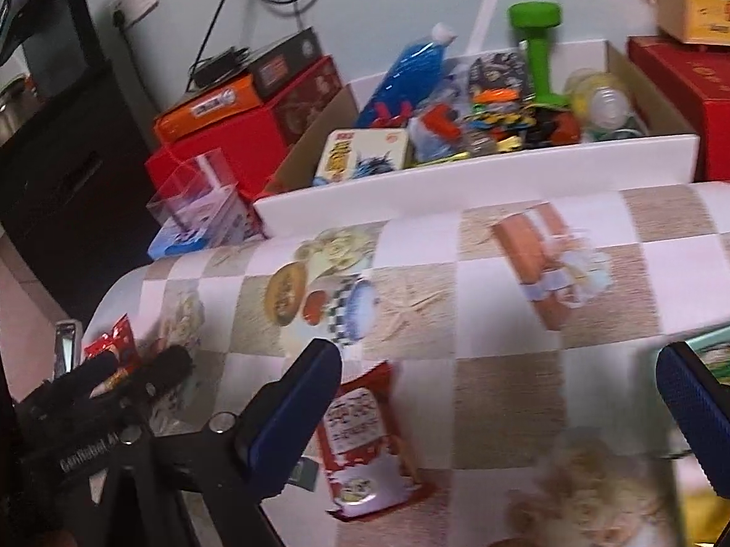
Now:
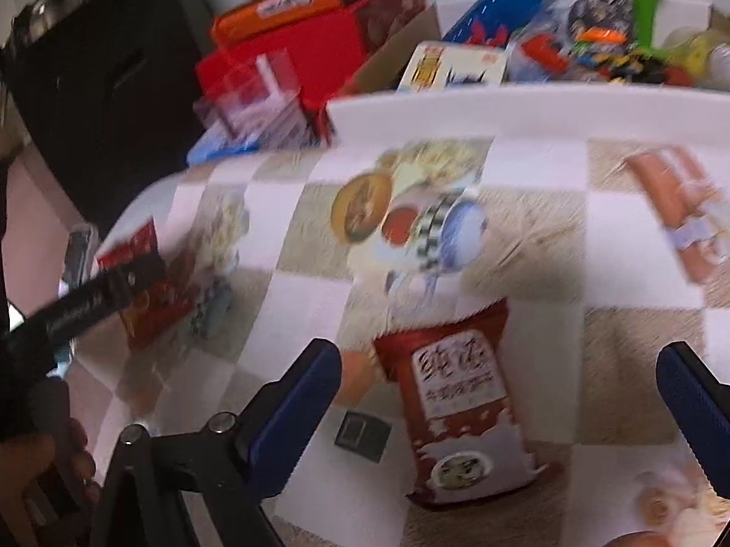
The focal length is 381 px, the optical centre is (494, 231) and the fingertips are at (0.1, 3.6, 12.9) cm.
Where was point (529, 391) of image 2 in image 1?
[413, 430]
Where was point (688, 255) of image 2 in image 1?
[546, 304]
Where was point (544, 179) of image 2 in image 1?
[422, 256]
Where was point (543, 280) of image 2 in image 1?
[423, 341]
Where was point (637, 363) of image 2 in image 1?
[500, 402]
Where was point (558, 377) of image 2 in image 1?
[436, 417]
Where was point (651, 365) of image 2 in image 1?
[513, 402]
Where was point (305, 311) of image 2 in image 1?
[253, 382]
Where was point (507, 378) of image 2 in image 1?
[394, 421]
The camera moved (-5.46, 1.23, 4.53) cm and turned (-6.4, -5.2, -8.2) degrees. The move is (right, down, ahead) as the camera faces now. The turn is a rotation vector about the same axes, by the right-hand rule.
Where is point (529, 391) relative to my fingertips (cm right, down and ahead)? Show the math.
Same point in image 1: (413, 430)
Lens distortion: too large to triangulate
Estimated depth ≈ 15.4 cm
Right of the camera ≈ 1.5 cm
Down from the camera ≈ 6.9 cm
Offset = (right, down, depth) − fingertips = (1.5, 6.9, 15.4) − (0.1, 3.6, 12.9) = (1.4, 3.3, 2.5) cm
If I closed now, would that point be between the fingertips? no
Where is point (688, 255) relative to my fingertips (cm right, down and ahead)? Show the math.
Same point in image 1: (546, 304)
Lens distortion: too large to triangulate
Estimated depth ≈ 18.1 cm
Right of the camera ≈ 10.2 cm
Down from the camera ≈ 1.3 cm
Offset = (right, down, depth) − fingertips = (10.2, 1.3, 18.1) − (0.1, 3.6, 12.9) = (10.1, -2.3, 5.2) cm
If I closed now, would that point be between the fingertips? no
